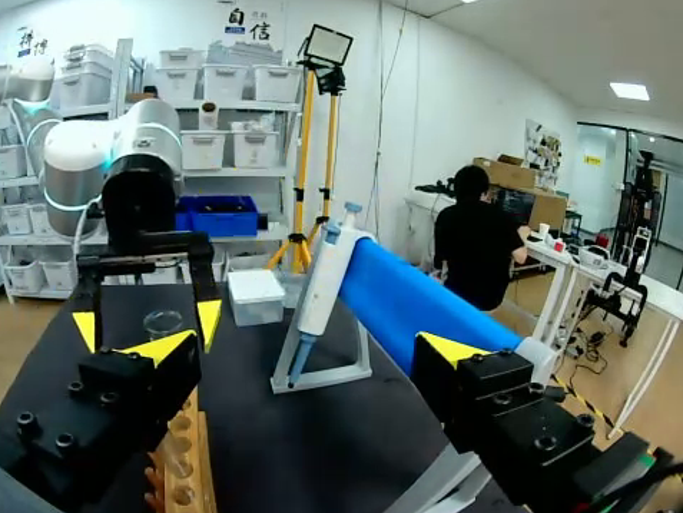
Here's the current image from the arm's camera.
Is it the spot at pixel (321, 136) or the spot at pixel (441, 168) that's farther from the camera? The spot at pixel (441, 168).
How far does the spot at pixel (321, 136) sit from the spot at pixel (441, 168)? 1.4 metres.
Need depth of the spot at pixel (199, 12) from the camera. 1.6 metres.
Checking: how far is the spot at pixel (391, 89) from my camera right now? 2.4 metres.
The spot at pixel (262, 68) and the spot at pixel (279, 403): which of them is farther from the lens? The spot at pixel (262, 68).
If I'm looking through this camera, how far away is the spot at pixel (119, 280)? 1.6 metres.
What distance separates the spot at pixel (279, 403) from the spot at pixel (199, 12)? 2.6 metres.
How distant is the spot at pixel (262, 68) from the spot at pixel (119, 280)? 1.7 metres.
